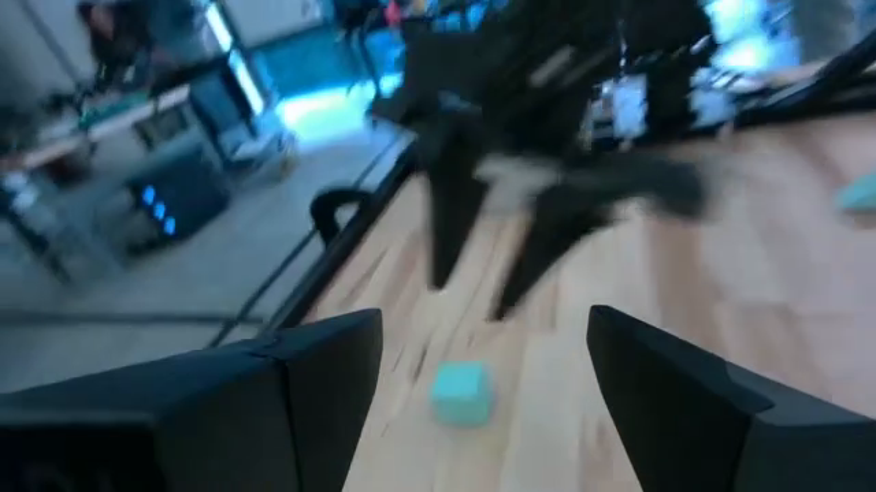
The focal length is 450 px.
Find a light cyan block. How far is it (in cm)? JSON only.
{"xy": [460, 397], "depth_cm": 27.6}
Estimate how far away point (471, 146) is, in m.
0.24
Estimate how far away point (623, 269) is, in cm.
37.3
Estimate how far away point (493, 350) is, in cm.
34.0
